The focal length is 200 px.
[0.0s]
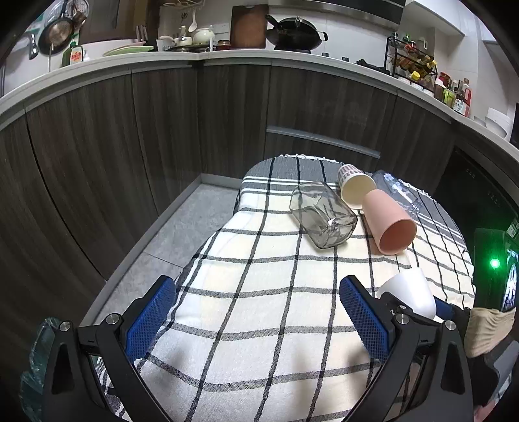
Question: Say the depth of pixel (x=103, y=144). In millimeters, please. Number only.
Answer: 454

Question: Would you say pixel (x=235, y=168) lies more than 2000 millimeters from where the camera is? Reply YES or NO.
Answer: NO.

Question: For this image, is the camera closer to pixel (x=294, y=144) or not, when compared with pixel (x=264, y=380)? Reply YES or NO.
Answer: NO.

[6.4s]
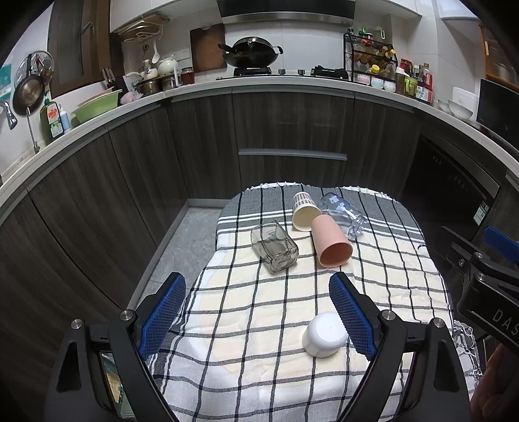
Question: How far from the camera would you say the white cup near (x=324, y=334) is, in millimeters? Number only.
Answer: 233

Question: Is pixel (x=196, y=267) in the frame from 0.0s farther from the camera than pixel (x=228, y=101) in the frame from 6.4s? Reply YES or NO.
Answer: NO.

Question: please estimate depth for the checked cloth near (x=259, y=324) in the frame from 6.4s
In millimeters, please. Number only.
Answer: 312

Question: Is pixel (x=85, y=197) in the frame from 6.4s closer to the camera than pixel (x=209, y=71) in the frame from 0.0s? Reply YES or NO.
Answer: YES.

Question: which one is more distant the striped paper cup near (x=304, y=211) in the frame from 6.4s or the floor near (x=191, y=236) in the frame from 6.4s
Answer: floor

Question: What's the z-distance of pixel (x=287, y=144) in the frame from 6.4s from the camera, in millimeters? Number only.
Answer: 973

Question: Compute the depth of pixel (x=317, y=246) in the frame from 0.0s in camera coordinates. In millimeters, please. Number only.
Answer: 273

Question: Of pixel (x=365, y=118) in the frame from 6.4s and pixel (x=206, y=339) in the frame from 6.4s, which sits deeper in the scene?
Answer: pixel (x=365, y=118) in the frame from 6.4s

